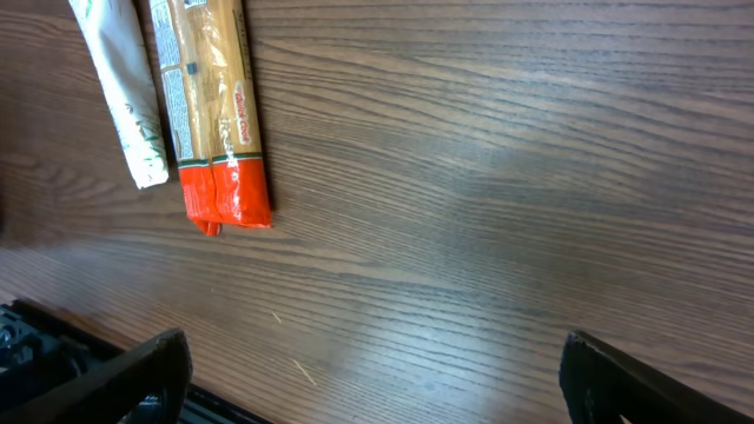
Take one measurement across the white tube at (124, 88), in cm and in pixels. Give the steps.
Physical size ≈ 4.2 cm
Opposite edges: (105, 95), (151, 79)
Size in the image = √((151 − 105)² + (95 − 79)²) = 49 px
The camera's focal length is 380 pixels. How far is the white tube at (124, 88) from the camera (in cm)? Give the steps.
Depth = focal length × physical size ÷ size in the image = 380 × 4.2 ÷ 49 = 32.6 cm
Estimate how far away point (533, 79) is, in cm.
25.5
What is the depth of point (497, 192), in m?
0.276
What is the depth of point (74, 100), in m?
0.413
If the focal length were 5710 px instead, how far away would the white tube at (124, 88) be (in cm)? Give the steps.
Depth = focal length × physical size ÷ size in the image = 5710 × 4.2 ÷ 49 = 489.4 cm
